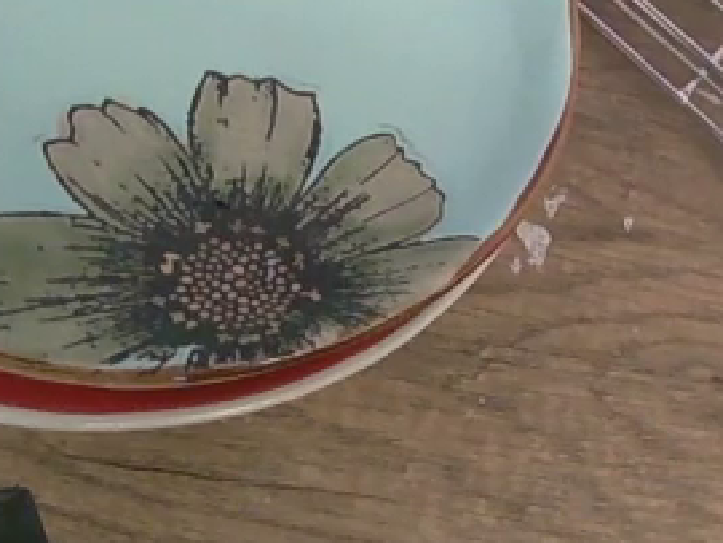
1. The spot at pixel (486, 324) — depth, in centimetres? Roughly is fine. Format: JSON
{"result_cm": 29}
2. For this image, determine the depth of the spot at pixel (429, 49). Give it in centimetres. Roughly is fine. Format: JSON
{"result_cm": 26}
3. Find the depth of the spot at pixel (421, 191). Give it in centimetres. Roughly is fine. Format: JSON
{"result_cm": 24}
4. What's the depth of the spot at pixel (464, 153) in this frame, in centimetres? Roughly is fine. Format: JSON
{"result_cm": 24}
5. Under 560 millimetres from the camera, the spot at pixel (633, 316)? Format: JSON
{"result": true}
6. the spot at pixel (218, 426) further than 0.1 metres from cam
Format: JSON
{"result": true}
